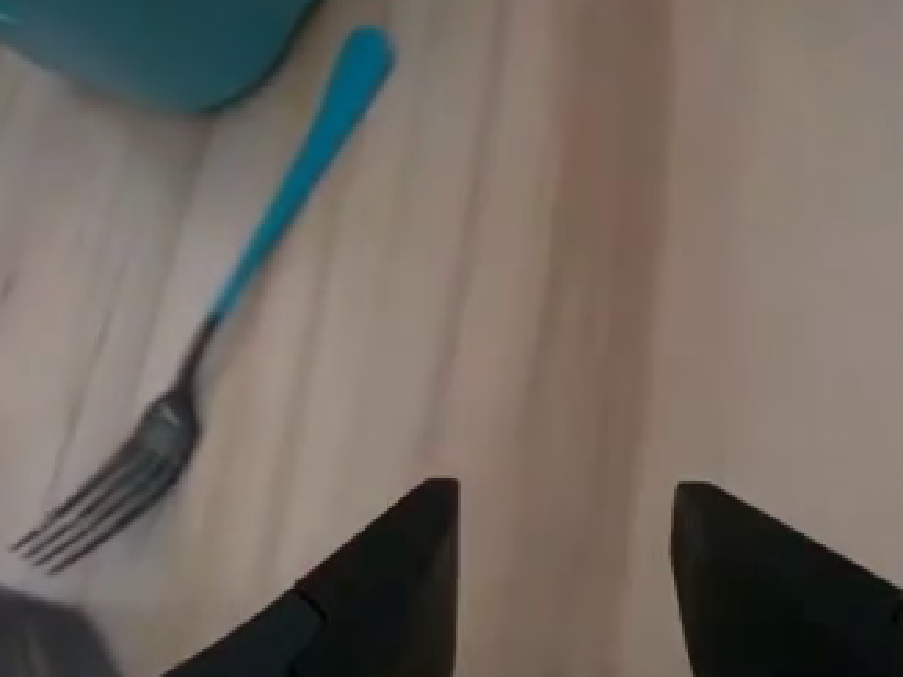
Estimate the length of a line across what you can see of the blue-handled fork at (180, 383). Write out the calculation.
Actual span ≈ 16.9 cm
Opposite edges: (57, 571), (394, 58)
Span in the image = sqrt((394 - 57)^2 + (571 - 58)^2) = 614 px
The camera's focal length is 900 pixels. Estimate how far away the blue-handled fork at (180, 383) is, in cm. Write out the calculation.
Depth = focal length * actual span / span in the image = 900 * 16.9 / 614 = 24.8 cm
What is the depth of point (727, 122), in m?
0.21
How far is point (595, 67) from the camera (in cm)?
23.2
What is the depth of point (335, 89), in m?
0.26
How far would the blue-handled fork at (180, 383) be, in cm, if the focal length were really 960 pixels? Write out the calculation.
Depth = focal length * actual span / span in the image = 960 * 16.9 / 614 = 26.4 cm
